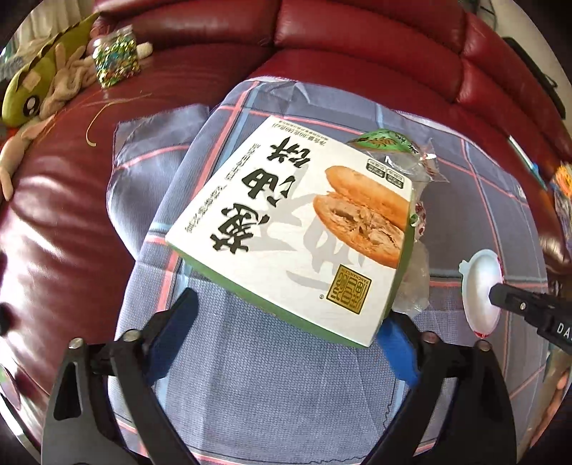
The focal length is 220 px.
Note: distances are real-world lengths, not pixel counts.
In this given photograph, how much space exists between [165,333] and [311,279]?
0.061 metres

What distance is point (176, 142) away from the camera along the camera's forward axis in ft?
0.773

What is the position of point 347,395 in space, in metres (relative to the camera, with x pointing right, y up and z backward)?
(0.044, -0.107, -0.111)

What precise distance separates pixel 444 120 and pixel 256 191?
0.618 m

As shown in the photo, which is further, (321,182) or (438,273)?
(438,273)

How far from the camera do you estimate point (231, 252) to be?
8.4 centimetres

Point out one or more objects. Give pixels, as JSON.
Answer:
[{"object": "dark red leather sofa", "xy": [358, 47]}, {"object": "green-printed clear wrapper", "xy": [386, 141]}, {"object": "green plush toy", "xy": [36, 86]}]

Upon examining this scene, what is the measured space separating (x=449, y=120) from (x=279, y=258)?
0.678m

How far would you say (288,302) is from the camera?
7.8 centimetres

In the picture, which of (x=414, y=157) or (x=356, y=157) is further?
(x=414, y=157)

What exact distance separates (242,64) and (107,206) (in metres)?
0.454

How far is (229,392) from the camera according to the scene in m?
0.109

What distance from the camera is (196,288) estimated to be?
0.137 metres

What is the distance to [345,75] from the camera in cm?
41.4

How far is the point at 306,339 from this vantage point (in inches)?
5.02

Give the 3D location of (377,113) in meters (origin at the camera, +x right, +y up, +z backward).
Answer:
(0.129, 0.157, -0.241)

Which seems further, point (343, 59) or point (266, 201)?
point (343, 59)

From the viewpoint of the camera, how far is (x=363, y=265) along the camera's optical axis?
0.085 meters
